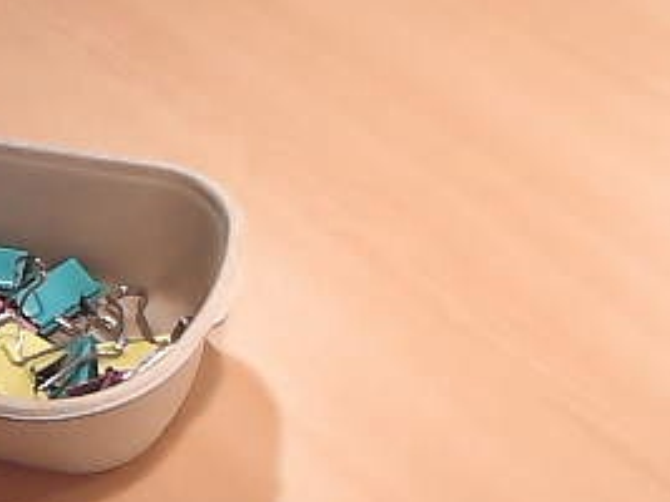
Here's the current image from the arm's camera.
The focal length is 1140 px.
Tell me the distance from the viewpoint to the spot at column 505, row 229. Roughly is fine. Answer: approx. 45 centimetres
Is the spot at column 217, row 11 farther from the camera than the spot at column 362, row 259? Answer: yep
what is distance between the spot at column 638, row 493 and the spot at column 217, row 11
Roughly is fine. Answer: approx. 33 centimetres
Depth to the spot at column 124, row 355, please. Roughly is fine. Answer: approx. 38 centimetres
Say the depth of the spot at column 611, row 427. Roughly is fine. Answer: approx. 37 centimetres
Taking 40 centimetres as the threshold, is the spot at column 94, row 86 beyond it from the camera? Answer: yep
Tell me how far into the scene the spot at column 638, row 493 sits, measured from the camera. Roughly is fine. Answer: approx. 35 centimetres
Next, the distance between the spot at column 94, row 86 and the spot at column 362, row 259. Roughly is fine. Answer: approx. 16 centimetres
